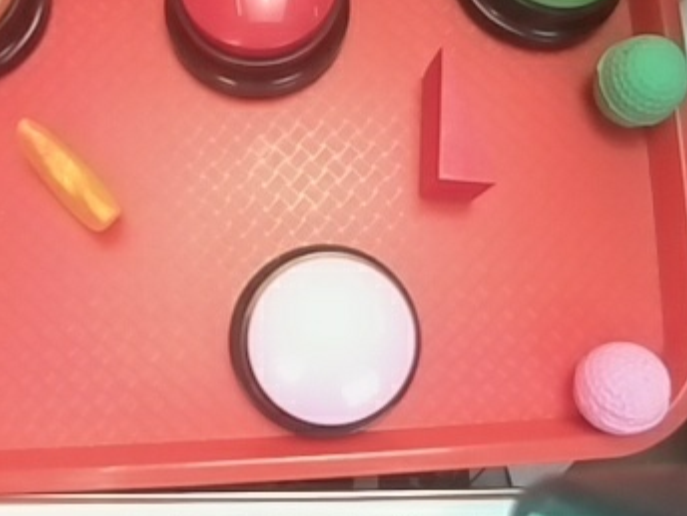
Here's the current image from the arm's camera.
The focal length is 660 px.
1. Do you know how wide the pink button is?
85 mm
2. What's the straight distance from the red tray @ x=156, y=437 over to the orange slice @ x=68, y=175?
128 mm
3. Estimate how far from the lens the red tray is.
312 mm
